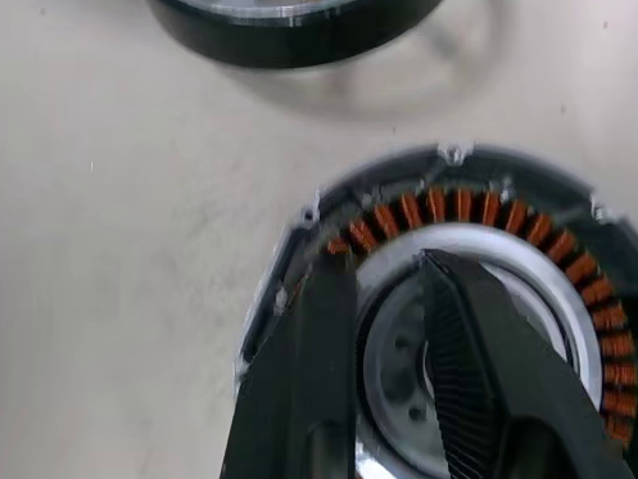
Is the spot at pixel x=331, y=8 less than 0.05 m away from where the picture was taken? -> Nope.
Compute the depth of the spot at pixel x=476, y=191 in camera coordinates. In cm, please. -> ~11.1 cm.
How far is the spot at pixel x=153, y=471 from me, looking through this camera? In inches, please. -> ~5.0 in.
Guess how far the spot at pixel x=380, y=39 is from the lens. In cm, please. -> ~11.0 cm.
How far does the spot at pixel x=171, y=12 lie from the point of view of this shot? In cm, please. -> ~10.9 cm.
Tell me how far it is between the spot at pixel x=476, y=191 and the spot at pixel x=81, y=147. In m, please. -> ~0.107 m.
